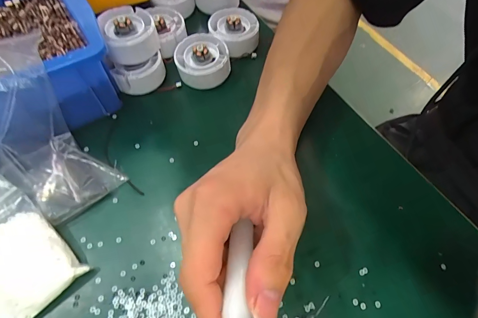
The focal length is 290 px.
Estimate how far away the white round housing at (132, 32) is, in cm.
28.0
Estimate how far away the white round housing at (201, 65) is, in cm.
29.8
